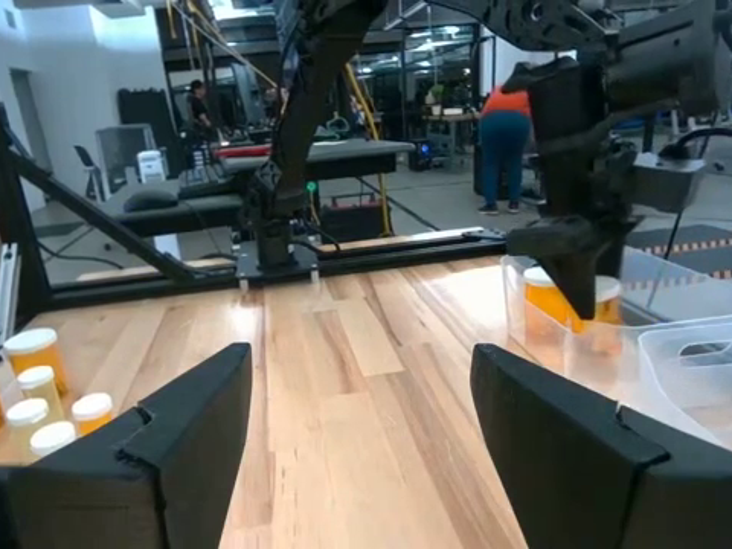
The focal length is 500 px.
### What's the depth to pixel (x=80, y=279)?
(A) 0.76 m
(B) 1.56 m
(A)

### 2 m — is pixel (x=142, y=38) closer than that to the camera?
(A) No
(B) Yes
(A)

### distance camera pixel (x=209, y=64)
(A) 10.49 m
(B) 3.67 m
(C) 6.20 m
(B)

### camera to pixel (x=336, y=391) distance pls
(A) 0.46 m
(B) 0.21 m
(A)

